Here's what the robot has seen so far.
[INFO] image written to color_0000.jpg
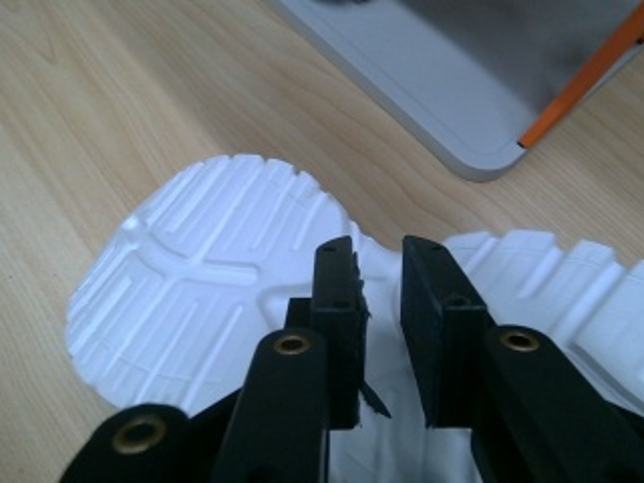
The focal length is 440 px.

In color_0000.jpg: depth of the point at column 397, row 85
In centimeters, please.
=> Around 24.6 cm.
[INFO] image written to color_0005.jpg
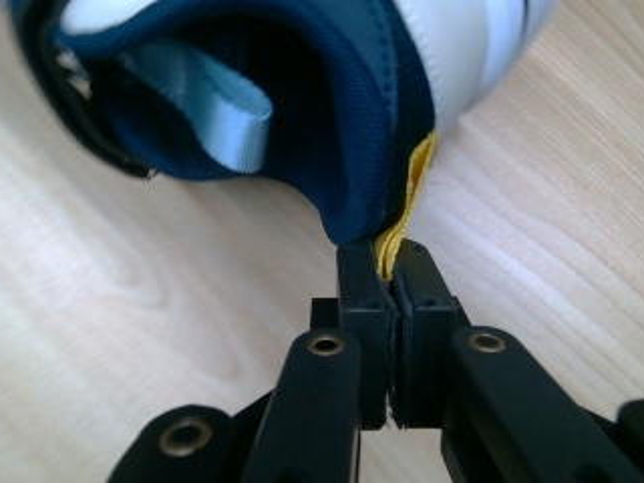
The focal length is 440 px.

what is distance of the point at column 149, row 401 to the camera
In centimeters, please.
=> Around 15.5 cm.
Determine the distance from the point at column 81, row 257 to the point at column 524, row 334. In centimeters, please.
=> Around 17.0 cm.
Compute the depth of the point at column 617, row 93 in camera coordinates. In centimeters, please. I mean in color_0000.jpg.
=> Around 25.1 cm.
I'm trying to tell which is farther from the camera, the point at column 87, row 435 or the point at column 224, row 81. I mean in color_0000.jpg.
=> The point at column 224, row 81.
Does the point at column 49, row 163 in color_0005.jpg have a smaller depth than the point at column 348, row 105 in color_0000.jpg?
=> Yes.
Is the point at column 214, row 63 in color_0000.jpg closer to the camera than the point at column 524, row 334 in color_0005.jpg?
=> No.
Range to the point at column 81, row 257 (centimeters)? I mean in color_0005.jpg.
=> Around 16.4 cm.
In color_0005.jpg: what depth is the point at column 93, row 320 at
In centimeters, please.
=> Around 16.0 cm.
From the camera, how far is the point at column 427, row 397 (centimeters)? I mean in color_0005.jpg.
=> Around 7.9 cm.
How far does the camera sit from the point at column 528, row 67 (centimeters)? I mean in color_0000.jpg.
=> Around 24.8 cm.
